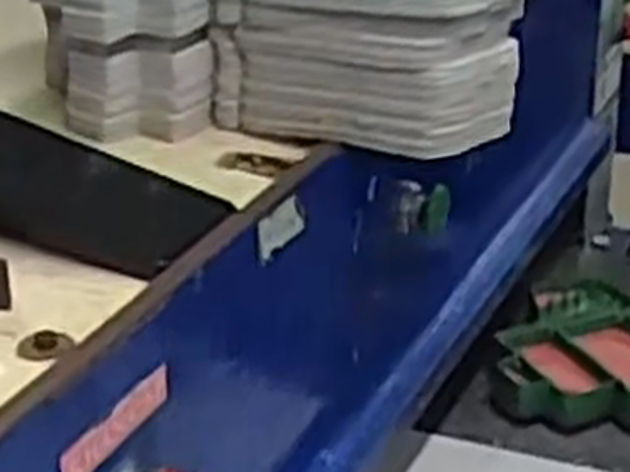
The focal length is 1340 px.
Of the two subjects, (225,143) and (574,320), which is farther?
(574,320)

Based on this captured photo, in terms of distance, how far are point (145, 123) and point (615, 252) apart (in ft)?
2.345

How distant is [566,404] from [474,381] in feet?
0.235

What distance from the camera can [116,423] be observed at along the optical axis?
568mm

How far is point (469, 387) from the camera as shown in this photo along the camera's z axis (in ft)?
3.398

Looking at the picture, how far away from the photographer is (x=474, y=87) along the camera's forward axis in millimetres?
711

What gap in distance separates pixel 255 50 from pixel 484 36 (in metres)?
0.131

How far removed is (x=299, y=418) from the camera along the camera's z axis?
888 mm

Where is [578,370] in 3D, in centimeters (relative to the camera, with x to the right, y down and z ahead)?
(20.1, 10.3, 103.0)

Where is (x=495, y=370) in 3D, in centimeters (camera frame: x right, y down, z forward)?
(13.8, 10.4, 103.3)

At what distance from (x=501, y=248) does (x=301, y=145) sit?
0.344m

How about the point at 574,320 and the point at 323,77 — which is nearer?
the point at 323,77

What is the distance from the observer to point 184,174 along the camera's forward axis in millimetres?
682

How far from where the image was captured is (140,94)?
2.488 feet

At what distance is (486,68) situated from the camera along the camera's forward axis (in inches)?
27.97

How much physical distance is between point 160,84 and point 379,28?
14.2 cm

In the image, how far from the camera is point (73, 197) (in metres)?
0.676

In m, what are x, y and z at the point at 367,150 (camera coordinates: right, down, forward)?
(0.029, -0.047, 0.732)

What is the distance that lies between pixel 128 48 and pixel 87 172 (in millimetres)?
92

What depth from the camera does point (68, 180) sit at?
2.236 feet
